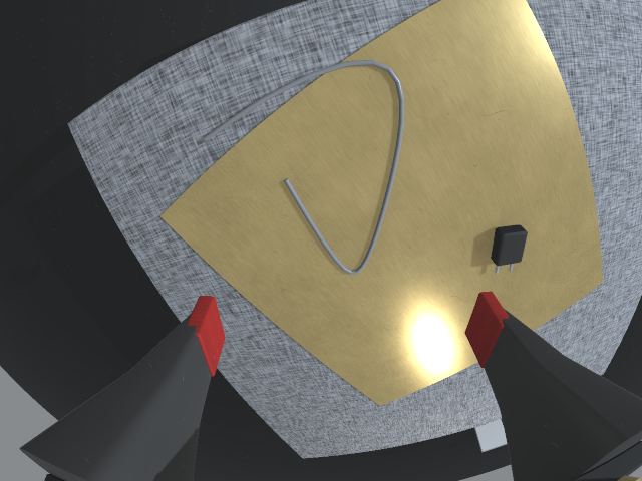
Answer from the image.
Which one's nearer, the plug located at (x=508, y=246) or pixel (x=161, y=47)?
plug located at (x=508, y=246)
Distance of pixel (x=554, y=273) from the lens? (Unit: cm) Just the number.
34.1
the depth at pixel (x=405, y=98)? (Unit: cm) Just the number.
24.7
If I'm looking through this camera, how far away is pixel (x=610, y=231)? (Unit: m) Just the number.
0.310
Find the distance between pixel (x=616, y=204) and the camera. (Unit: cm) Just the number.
28.9
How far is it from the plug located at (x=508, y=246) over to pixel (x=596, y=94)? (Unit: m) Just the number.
0.204
